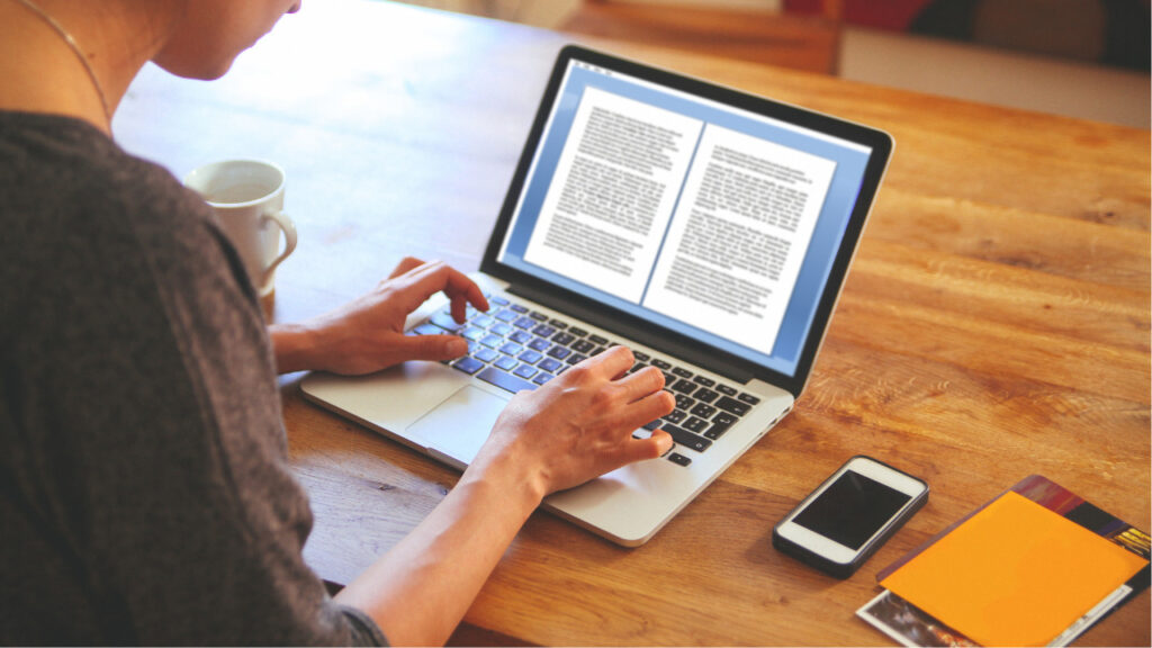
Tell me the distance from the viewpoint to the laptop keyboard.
102.7 centimeters.
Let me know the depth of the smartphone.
89.5 centimeters.
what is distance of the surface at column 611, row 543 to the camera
88.1 centimeters.
